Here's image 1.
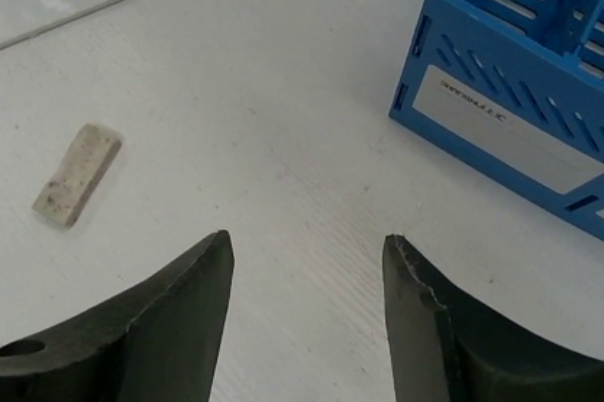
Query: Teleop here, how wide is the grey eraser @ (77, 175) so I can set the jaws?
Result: 2 centimetres
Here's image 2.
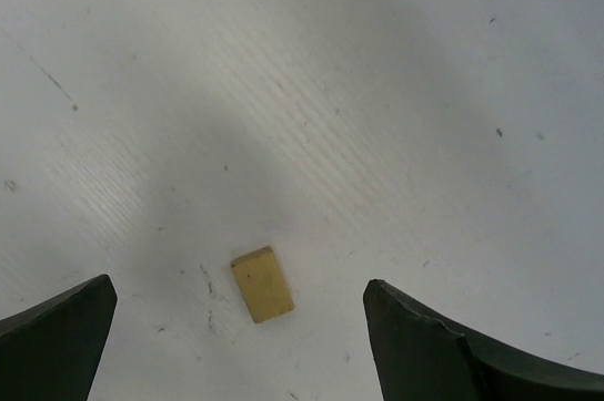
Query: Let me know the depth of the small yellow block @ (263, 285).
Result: 21 centimetres
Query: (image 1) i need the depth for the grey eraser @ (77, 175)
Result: 30 centimetres
